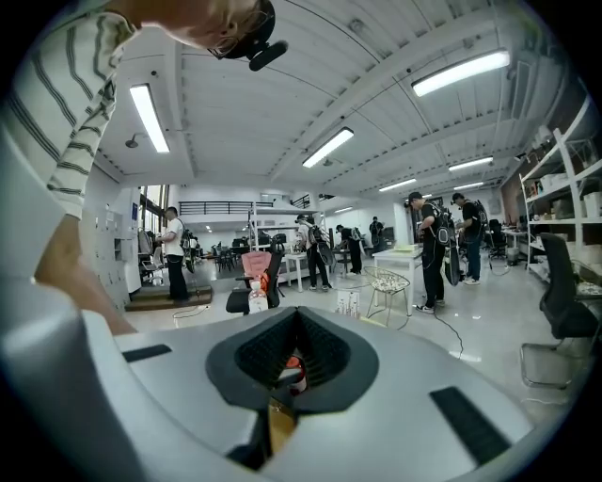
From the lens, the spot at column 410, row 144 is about 217 centimetres away.
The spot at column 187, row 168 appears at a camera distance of 243 centimetres.
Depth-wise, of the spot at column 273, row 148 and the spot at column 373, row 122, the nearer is the spot at column 373, row 122.
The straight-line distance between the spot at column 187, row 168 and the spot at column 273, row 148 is 194 centimetres.
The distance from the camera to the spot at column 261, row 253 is 295 centimetres.
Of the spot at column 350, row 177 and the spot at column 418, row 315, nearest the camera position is the spot at column 418, row 315.
